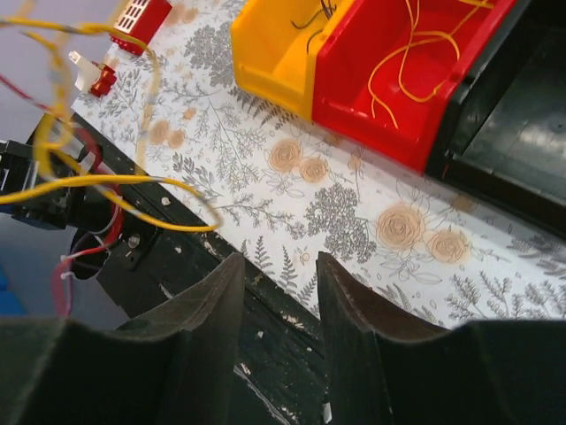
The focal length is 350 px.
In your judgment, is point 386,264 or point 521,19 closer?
point 521,19

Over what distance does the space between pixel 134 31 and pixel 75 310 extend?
43.1cm

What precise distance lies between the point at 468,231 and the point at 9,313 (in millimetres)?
588

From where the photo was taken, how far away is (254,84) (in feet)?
1.253

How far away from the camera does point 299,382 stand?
0.308 meters

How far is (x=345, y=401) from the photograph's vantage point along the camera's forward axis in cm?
8.6

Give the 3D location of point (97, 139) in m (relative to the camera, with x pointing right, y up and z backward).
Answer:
(-0.301, 0.125, -0.560)

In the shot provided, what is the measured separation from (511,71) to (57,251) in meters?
0.603

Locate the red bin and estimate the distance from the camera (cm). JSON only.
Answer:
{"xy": [399, 80], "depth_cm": 33.9}

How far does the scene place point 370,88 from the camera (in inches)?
13.71

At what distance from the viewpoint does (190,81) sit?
49.2cm

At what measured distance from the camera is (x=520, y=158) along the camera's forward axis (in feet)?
0.902

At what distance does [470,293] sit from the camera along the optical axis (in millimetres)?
266

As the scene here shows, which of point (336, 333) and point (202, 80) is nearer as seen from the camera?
point (336, 333)

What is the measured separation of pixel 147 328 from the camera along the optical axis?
0.069 metres

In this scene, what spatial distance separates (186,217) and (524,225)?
13.96 inches

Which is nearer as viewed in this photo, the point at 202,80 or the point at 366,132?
the point at 366,132

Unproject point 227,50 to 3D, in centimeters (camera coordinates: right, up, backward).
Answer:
(-7.6, 22.9, -47.5)
